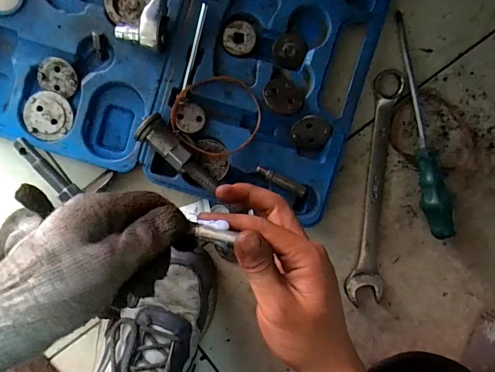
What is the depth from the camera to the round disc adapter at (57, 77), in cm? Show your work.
Opposite edges: (61, 58), (61, 95)
Physical size parallel to the image plane ≈ 3.9 cm
Size in the image = 95 - 58 = 37 px
Focal length ≈ 380 px
Distance = focal length · physical size / size in the image = 380 · 3.9 / 37 = 40.1 cm
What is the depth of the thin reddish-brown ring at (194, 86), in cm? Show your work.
Opposite edges: (170, 116), (261, 116)
Physical size parallel to the image plane ≈ 9.2 cm
Size in the image = 261 - 170 = 91 px
Distance = focal length · physical size / size in the image = 380 · 9.2 / 91 = 38.4 cm
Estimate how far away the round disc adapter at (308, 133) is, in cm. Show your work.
Opposite edges: (290, 132), (332, 132)
Physical size parallel to the image plane ≈ 4.4 cm
Size in the image = 332 - 290 = 42 px
Distance = focal length · physical size / size in the image = 380 · 4.4 / 42 = 39.8 cm
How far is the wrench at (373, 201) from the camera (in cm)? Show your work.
Opposite edges: (382, 70), (356, 306)
Physical size parallel to the image plane ≈ 26.3 cm
Size in the image = √((382 - 356)² + (306 - 70)²) = 237 px
Distance = focal length · physical size / size in the image = 380 · 26.3 / 237 = 42.2 cm
